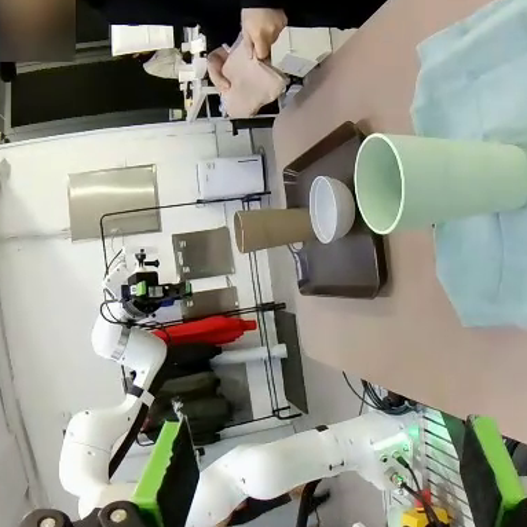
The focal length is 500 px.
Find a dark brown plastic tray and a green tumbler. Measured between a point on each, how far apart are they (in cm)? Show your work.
Dark brown plastic tray: pixel (347, 267), depth ≈ 90.0 cm
Green tumbler: pixel (417, 182), depth ≈ 38.3 cm
Gap in the image plane ≈ 4.8 cm
Depth gap = 90.0 − 38.3 = 51.7 cm
Total distance = √(gap in the image plane² + depth gap²) = √(4.8² + 51.7²) = 51.9 cm
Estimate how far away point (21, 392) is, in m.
4.17
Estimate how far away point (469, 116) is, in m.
0.51
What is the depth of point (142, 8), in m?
0.77
